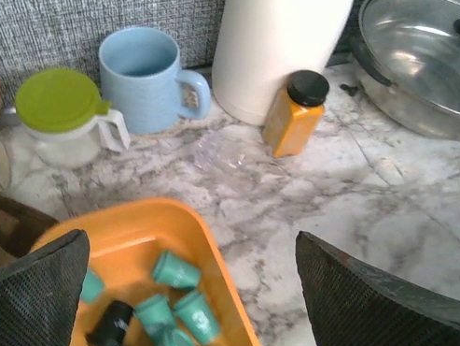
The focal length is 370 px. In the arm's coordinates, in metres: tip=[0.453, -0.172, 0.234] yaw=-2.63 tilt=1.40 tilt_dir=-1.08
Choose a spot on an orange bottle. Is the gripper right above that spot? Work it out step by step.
Orange bottle: at (298, 108)
Spot straight below the gripper: (161, 326)
Gap right in the image: about 0.135 m
Gap up in the image: about 0.218 m
Image right, in the arm's axes = (cos(yaw), sin(yaw)) = (cos(-2.63), sin(-2.63)) = (-0.872, -0.490)
Image up, in the arm's axes = (-sin(yaw), cos(yaw)) = (0.490, -0.872)
Move = gap right * image right + gap up * image up = 0.135 * (-0.872, -0.490) + 0.218 * (0.490, -0.872) = (-0.011, -0.256) m
Goal = tip + move = (0.453, -0.172) + (-0.011, -0.256) = (0.442, -0.428) m
Length of the move = sqrt((-0.011)^2 + (-0.256)^2) = 0.256 m
Lined up (within 0.02 m)? 0.256 >= 0.02, so no
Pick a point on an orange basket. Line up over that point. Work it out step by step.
Orange basket: at (130, 235)
Spot straight below the gripper: (161, 326)
Gap right in the image: about -0.035 m
Gap up in the image: about 0.092 m
Image right, in the arm's axes = (cos(yaw), sin(yaw)) = (cos(-2.63), sin(-2.63)) = (-0.872, -0.490)
Image up, in the arm's axes = (-sin(yaw), cos(yaw)) = (0.490, -0.872)
Move = gap right * image right + gap up * image up = -0.035 * (-0.872, -0.490) + 0.092 * (0.490, -0.872) = (0.076, -0.063) m
Goal = tip + move = (0.453, -0.172) + (0.076, -0.063) = (0.529, -0.235) m
Length of the move = sqrt(0.076^2 + (-0.063)^2) = 0.099 m
Lined up before moving (within 0.02 m)? 0.099 >= 0.02, so no
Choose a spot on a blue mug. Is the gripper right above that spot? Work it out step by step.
Blue mug: at (144, 79)
Spot straight below the gripper: (161, 326)
Gap right in the image: about -0.031 m
Gap up in the image: about 0.237 m
Image right, in the arm's axes = (cos(yaw), sin(yaw)) = (cos(-2.63), sin(-2.63)) = (-0.872, -0.490)
Image up, in the arm's axes = (-sin(yaw), cos(yaw)) = (0.490, -0.872)
Move = gap right * image right + gap up * image up = -0.031 * (-0.872, -0.490) + 0.237 * (0.490, -0.872) = (0.143, -0.191) m
Goal = tip + move = (0.453, -0.172) + (0.143, -0.191) = (0.596, -0.363) m
Length of the move = sqrt(0.143^2 + (-0.191)^2) = 0.239 m
Lined up (within 0.02 m)? 0.239 >= 0.02, so no
